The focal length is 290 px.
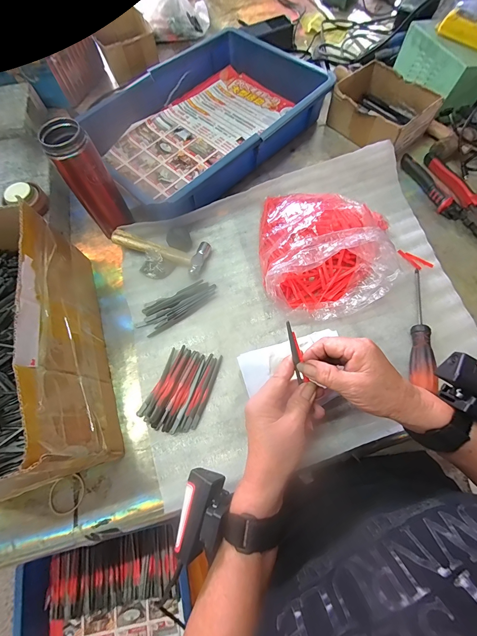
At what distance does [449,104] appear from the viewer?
57.3 centimetres

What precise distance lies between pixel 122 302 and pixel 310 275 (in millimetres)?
297

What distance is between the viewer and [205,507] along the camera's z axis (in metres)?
0.261

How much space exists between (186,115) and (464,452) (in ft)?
2.377

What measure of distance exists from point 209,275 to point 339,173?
30.0 centimetres

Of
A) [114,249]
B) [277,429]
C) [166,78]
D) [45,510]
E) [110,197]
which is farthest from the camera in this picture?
[166,78]

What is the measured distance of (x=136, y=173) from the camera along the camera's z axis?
0.568m

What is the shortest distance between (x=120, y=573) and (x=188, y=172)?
29.62 inches

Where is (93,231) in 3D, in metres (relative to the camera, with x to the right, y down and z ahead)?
(-0.258, -0.154, 0.523)

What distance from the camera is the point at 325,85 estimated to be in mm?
518

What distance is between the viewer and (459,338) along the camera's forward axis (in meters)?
0.414

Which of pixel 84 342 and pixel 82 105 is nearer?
pixel 84 342

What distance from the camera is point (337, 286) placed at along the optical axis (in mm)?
436

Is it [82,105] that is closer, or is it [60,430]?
[60,430]

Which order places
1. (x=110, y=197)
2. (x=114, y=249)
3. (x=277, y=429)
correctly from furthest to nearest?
(x=114, y=249), (x=110, y=197), (x=277, y=429)

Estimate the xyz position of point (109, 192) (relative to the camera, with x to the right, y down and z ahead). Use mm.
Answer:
(-197, -191, 448)

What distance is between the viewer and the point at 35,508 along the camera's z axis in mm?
356

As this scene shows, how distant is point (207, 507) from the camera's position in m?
0.262

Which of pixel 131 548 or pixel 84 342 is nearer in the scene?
pixel 84 342

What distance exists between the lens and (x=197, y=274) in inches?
18.26

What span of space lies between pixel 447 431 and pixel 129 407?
36.2cm

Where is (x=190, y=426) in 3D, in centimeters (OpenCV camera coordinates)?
(-6.3, 14.2, 38.4)

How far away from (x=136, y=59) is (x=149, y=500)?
34.69 inches
